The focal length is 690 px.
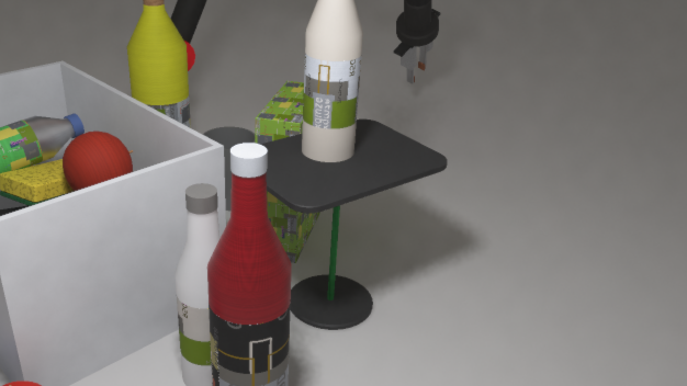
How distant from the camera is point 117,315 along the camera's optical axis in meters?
0.731

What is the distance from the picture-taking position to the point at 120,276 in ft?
2.341

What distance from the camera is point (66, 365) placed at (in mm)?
704

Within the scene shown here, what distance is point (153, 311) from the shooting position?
768 millimetres

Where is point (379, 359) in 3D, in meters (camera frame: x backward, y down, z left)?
(-0.790, 0.191, -0.041)

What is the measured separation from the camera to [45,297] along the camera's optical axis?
654 mm

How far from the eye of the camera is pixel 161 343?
2.576 feet

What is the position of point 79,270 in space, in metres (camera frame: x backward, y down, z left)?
(-0.672, 0.078, 0.265)

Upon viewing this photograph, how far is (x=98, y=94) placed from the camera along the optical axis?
912mm

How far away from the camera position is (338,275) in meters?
0.916

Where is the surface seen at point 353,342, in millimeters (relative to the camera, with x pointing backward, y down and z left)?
(-812, 177, -12)

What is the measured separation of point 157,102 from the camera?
1017mm
